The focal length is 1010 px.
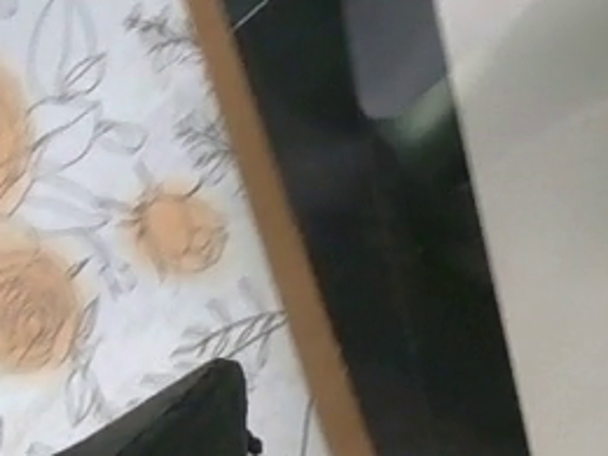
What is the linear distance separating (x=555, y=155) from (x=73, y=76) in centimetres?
10.8

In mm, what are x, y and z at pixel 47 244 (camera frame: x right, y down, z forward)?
(-56, 4, 236)

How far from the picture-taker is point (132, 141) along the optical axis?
23.3cm

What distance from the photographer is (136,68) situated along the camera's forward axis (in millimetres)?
233

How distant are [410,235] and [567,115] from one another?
0.139 feet

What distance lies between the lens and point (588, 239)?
0.212 m

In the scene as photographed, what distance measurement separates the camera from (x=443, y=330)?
217mm

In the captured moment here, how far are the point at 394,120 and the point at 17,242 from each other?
0.089m

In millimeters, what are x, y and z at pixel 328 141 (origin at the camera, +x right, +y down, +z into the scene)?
(6, -19, 222)

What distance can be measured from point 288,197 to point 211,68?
33 mm

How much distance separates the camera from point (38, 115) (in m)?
0.237

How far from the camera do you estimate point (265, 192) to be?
0.226 metres

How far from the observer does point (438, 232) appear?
218 mm

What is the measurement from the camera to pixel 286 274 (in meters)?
0.224

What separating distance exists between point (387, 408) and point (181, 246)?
58 millimetres

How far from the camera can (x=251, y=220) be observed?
22.8 cm

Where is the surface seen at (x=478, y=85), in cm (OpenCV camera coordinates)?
(3.8, -3.1, 21.7)

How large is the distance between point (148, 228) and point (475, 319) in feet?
0.247
